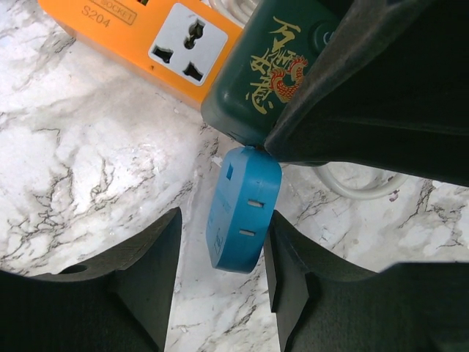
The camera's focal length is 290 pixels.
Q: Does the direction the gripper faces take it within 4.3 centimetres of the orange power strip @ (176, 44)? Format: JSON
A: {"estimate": false}
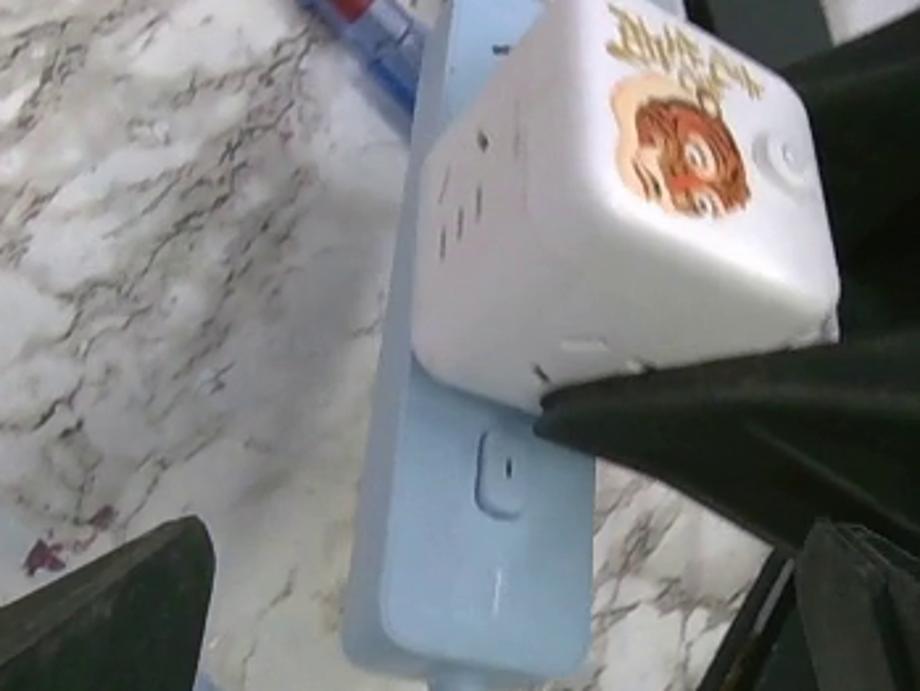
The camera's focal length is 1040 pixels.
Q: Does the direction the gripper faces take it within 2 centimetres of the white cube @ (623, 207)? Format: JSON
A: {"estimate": false}
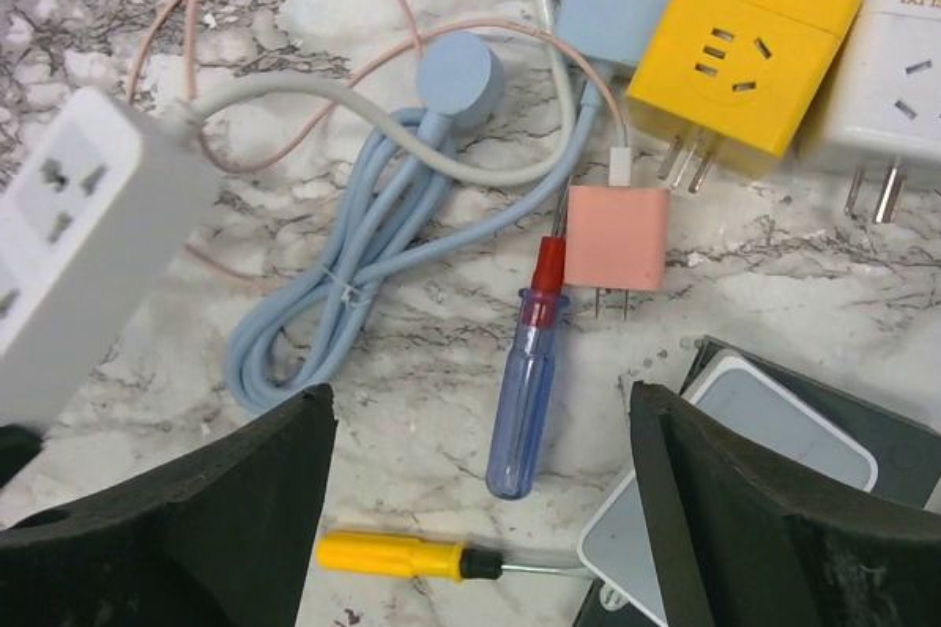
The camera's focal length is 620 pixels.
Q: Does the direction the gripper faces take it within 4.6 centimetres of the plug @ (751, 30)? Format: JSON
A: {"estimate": false}
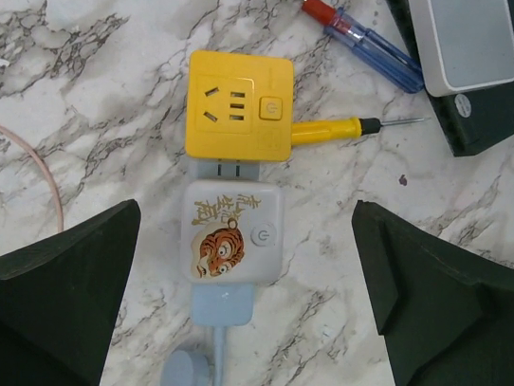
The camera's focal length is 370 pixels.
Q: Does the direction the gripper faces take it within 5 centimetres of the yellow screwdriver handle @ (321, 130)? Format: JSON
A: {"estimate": false}
